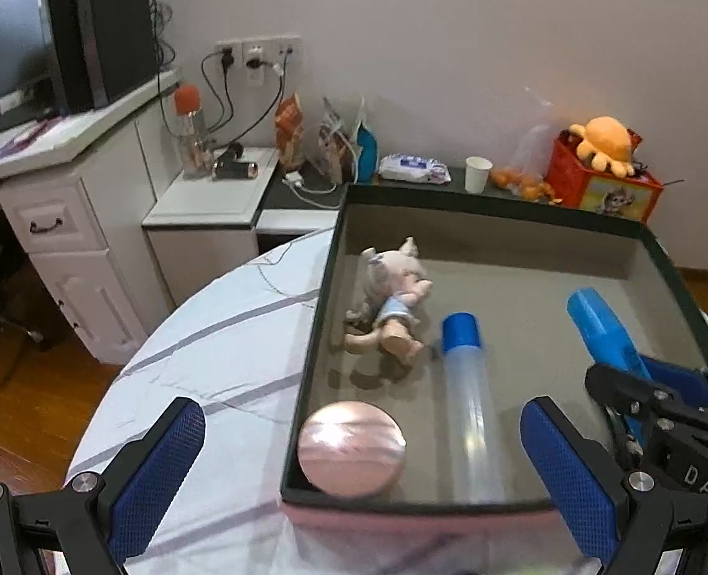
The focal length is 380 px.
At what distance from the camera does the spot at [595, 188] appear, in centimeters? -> 87.3
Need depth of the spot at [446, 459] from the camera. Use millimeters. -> 192
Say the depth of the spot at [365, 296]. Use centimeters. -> 27.5
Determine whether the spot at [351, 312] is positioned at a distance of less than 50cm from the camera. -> yes
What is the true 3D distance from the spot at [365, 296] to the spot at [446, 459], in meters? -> 0.128
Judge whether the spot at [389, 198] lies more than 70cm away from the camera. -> no
